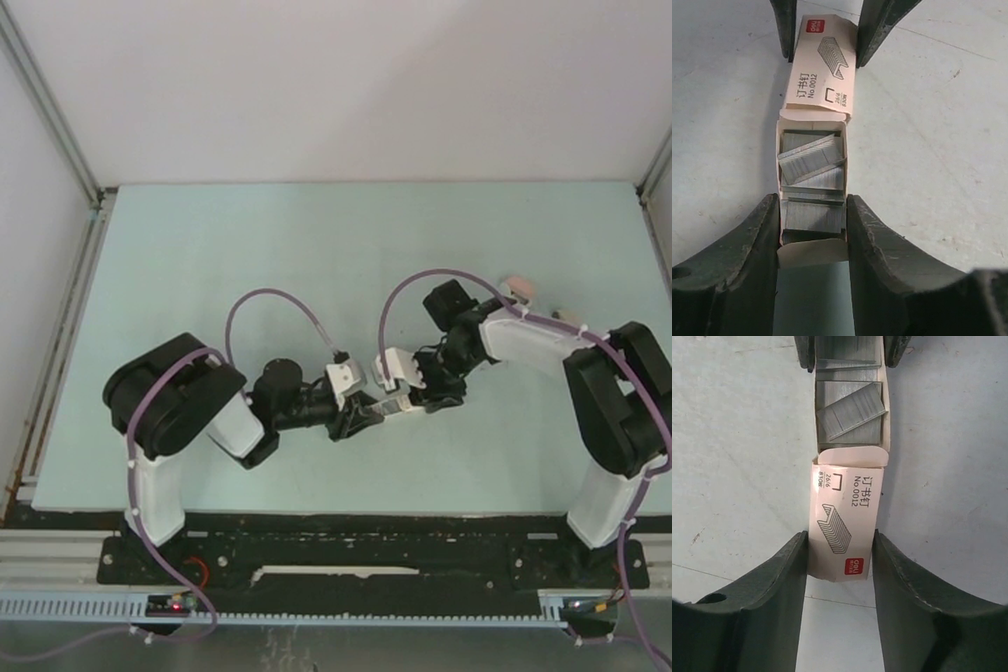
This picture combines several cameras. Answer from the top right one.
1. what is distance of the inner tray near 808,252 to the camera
0.13 m
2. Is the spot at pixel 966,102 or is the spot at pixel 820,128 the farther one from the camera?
The spot at pixel 966,102
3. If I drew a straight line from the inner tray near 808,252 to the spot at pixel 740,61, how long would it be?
0.10 m
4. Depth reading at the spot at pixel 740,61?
0.18 m
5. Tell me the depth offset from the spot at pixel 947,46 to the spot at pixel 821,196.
-0.06 m
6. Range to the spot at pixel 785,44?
0.16 m
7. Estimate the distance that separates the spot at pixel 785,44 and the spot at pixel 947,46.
0.10 m
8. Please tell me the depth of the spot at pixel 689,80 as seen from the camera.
0.17 m
